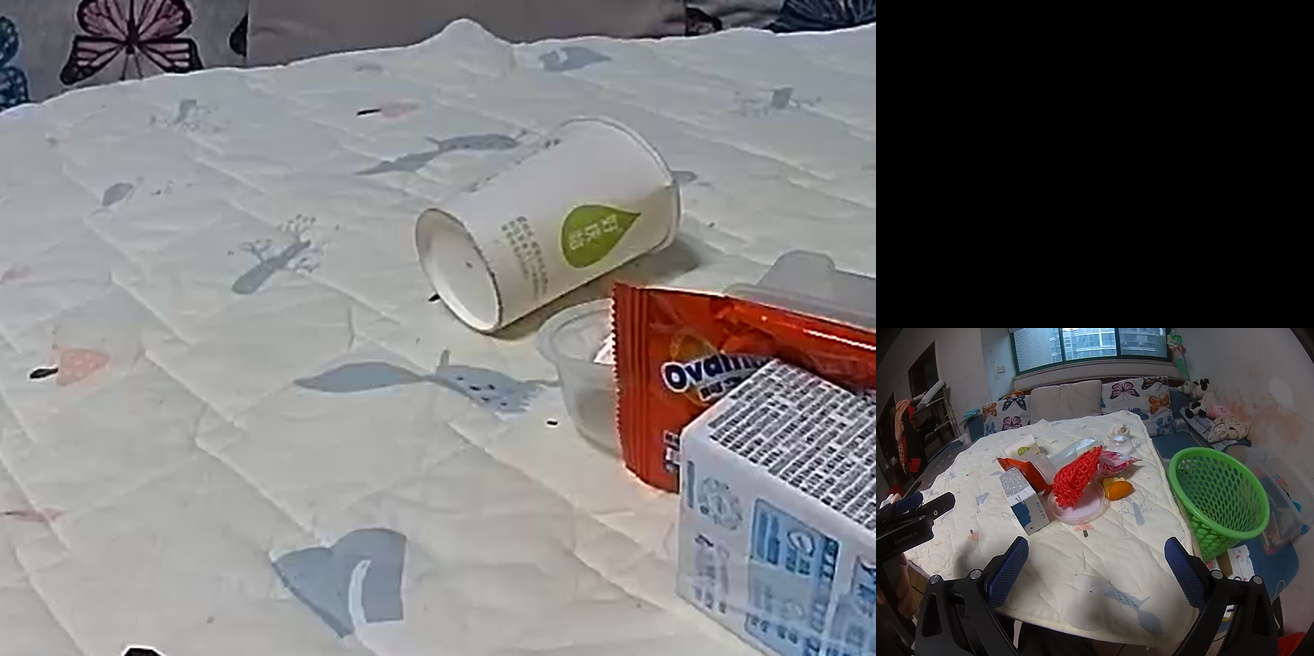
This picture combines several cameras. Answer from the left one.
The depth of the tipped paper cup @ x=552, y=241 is 0.353 metres.
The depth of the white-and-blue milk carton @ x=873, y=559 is 0.203 metres.
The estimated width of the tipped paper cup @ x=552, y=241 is 0.054 metres.
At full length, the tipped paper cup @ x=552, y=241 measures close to 0.106 metres.
